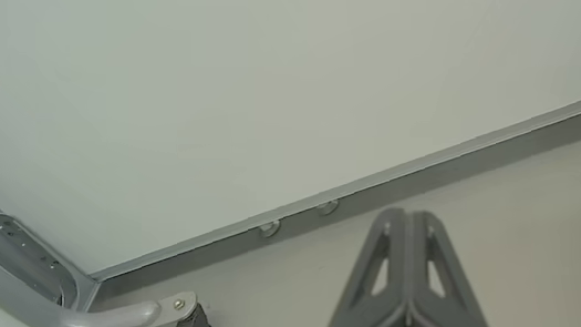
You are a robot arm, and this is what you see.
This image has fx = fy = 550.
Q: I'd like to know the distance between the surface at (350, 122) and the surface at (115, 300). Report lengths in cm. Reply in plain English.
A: About 54.7 cm apart.
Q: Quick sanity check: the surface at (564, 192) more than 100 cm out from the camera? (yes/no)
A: no
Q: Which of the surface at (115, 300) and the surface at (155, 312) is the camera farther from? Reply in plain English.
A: The surface at (115, 300) lies farther out.
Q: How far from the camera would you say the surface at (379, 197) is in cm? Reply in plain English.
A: Estimated at 82.1 cm.
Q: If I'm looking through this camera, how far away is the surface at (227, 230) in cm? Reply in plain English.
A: Maybe 83.9 cm.
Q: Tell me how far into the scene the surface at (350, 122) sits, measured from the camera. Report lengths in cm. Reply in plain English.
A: Looks like 69.6 cm.
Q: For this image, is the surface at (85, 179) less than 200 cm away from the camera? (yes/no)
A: yes
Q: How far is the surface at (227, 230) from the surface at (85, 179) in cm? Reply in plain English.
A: roughly 20.4 cm
